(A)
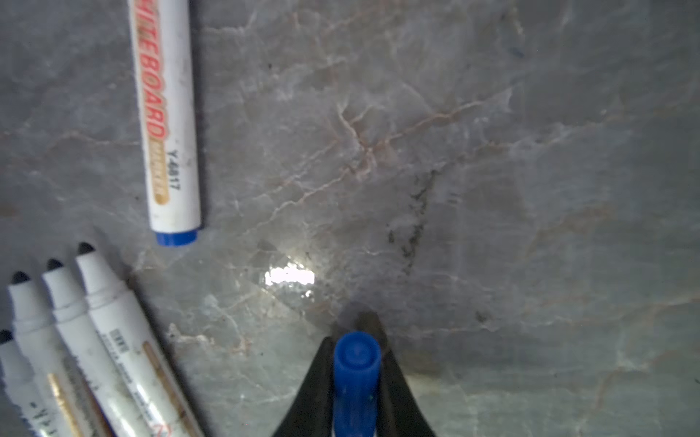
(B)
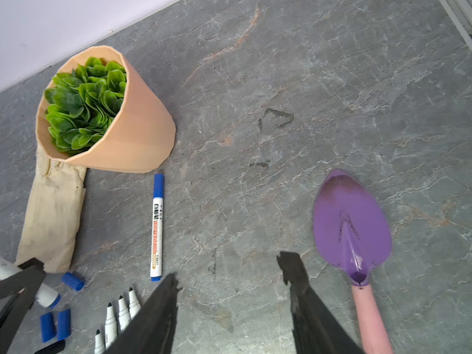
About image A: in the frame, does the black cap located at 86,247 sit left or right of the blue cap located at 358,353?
left
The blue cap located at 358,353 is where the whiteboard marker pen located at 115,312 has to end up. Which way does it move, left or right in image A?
right
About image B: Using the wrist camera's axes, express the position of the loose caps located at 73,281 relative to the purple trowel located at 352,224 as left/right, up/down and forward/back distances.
left 35.9 cm, then down 10.7 cm, then forward 10.3 cm
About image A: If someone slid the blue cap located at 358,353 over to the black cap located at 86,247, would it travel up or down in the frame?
up
